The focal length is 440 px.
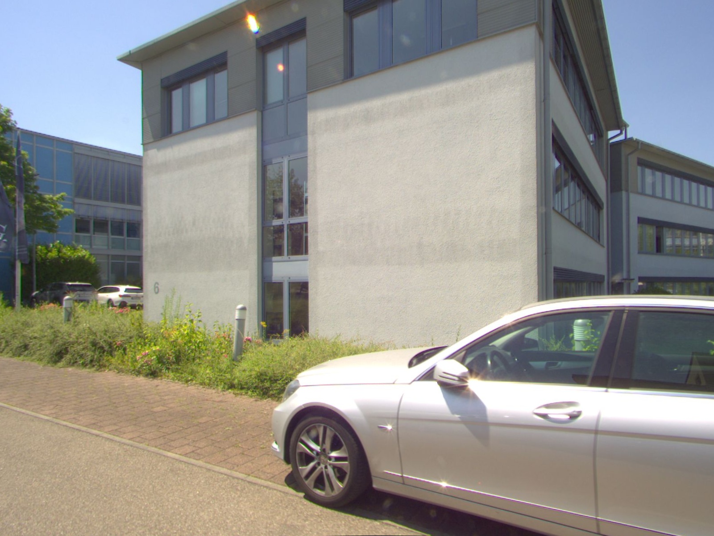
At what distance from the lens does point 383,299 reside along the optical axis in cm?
1016

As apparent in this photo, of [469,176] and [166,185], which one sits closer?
[469,176]

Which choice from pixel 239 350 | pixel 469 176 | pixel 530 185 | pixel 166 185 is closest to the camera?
pixel 239 350

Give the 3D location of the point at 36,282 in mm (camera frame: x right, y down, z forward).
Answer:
(-19838, 884, 28235)

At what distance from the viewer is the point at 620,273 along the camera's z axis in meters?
22.8

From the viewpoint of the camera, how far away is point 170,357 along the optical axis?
7345 millimetres

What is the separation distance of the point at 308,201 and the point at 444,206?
5566 mm

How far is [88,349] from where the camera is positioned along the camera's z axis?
26.6ft

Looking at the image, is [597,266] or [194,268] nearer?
[194,268]

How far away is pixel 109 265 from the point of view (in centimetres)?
3566

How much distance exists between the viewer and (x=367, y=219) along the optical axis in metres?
10.5

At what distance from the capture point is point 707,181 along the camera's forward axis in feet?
93.4

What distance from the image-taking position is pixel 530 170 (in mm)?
8314

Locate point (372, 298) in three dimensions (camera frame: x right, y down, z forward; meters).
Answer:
(0.38, 0.70, 10.32)

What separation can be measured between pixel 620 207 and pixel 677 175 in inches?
292

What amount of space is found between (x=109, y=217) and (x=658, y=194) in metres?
39.6

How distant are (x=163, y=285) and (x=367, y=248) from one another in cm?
832

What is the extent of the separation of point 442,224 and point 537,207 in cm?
197

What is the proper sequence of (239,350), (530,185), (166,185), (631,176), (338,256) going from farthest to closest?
(631,176)
(166,185)
(338,256)
(530,185)
(239,350)

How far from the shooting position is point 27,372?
7.46 meters

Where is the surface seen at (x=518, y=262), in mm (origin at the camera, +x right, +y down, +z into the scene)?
(3160, -94, 8390)

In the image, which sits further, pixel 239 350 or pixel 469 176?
pixel 469 176

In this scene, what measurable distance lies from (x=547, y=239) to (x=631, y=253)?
18.0 m
